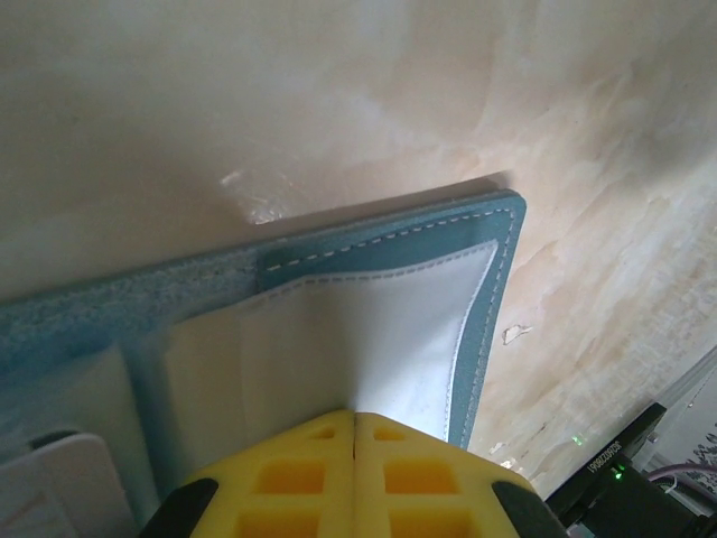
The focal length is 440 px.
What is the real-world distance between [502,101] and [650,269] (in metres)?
0.145

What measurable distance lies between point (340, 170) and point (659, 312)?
0.236 metres

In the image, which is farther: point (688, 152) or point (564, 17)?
point (688, 152)

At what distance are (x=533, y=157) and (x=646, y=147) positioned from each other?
5.3cm

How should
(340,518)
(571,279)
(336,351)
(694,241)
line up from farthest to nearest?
1. (694,241)
2. (571,279)
3. (336,351)
4. (340,518)

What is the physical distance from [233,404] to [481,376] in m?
0.079

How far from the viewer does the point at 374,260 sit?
7.7cm

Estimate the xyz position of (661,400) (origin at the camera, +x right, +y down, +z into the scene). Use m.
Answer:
(0.288, 0.119, 0.404)

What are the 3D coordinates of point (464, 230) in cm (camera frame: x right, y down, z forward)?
(2.2, -0.8, 8.8)

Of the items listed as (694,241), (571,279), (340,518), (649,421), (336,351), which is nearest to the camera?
(340,518)

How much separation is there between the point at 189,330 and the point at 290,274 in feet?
0.054

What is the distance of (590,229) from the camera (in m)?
0.125

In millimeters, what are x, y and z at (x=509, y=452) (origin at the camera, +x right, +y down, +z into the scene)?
(70, 79, 194)

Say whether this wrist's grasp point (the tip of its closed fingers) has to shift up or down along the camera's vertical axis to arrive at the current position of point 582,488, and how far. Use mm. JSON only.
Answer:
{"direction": "down", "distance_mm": 132}

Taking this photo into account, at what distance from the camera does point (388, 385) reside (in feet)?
0.323

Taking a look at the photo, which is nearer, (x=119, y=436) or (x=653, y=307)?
(x=119, y=436)

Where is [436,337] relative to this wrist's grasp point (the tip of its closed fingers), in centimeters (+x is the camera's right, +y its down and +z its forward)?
(1.9, -1.9, 0.8)

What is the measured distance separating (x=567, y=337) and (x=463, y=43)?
12.9 cm

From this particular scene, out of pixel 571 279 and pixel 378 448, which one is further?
pixel 571 279

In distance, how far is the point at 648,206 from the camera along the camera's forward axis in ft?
0.471

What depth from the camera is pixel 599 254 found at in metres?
0.140

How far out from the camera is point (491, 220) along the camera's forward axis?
0.091 m

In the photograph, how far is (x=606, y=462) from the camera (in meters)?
0.349

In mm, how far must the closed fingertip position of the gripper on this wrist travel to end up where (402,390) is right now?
16

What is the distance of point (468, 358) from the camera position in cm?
11.7

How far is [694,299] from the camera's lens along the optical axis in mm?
265

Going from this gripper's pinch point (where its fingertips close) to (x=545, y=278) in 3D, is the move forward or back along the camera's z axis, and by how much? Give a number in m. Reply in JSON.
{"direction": "forward", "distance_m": 0.031}
